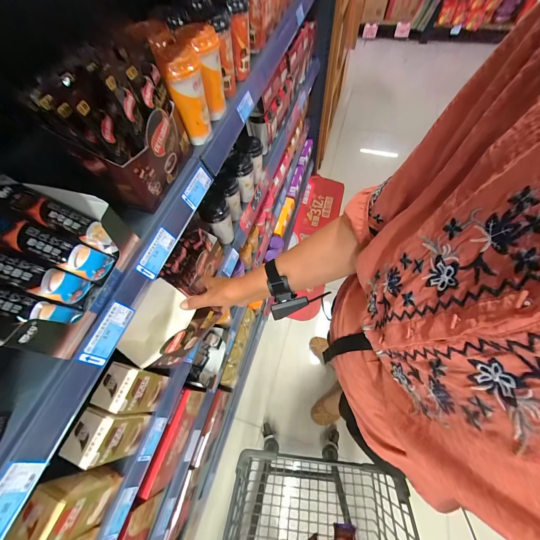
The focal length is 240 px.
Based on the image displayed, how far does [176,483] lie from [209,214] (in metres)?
0.792

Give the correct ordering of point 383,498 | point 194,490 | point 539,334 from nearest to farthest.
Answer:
1. point 539,334
2. point 383,498
3. point 194,490

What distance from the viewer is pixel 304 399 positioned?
1262 mm

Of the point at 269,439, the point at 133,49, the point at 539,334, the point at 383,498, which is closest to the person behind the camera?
the point at 539,334

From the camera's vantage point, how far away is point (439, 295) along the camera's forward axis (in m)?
0.195

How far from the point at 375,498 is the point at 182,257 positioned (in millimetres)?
805

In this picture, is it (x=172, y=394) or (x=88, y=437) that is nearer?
(x=88, y=437)

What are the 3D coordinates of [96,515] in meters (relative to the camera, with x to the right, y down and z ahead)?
(-0.306, 0.432, 0.430)

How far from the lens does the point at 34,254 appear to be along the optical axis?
0.311m

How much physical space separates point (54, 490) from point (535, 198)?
25.97 inches

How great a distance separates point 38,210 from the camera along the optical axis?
1.065ft

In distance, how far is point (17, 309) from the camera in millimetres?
291

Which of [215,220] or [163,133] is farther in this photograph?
[215,220]

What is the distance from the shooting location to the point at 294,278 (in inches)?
16.21

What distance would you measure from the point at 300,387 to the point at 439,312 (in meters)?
1.253

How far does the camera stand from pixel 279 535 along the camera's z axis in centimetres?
65.6

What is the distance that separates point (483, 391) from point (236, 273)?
0.764m

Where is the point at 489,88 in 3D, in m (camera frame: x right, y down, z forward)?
(0.160, -0.133, 0.179)

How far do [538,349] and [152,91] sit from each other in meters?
0.498

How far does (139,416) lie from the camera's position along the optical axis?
1.586 feet

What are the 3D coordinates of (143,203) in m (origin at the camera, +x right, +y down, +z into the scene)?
(-0.207, -0.109, 0.400)

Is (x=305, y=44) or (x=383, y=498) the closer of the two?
(x=383, y=498)

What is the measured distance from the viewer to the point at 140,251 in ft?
1.257
